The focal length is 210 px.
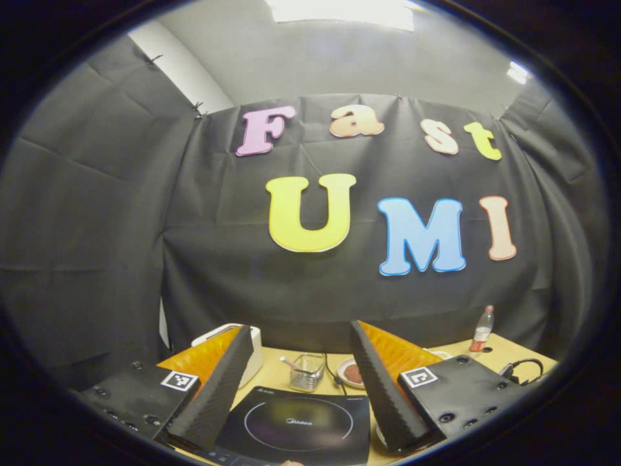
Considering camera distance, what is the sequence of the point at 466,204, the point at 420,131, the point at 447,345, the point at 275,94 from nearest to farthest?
the point at 447,345 → the point at 466,204 → the point at 420,131 → the point at 275,94

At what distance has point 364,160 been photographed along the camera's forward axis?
2.655 feet

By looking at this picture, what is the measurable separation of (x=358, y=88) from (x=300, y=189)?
6.945ft

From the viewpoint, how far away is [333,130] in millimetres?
864

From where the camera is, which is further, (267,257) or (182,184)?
(182,184)

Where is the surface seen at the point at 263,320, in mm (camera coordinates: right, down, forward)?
(-179, 387, 729)

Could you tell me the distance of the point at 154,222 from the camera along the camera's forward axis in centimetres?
74.8

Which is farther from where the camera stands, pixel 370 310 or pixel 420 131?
pixel 420 131

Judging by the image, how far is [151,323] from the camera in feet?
2.00

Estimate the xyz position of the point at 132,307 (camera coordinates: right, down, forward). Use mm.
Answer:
(-706, 337, 543)

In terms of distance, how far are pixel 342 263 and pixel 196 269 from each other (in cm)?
61.1

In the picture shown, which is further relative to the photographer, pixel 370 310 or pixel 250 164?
pixel 250 164

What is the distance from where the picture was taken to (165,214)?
2.718 ft

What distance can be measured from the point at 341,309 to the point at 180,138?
1296 mm

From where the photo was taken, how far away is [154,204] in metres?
0.76

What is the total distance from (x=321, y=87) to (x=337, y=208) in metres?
2.17

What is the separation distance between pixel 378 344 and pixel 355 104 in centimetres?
118.6

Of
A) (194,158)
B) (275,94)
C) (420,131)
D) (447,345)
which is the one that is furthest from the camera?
(275,94)

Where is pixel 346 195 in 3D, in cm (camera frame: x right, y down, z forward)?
(14.0, -16.6, 78.1)

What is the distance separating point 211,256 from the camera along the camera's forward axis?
78.7cm

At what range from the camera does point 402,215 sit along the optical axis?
0.74 metres

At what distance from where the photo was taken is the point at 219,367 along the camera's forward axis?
3.16 inches

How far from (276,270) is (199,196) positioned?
54.2 centimetres
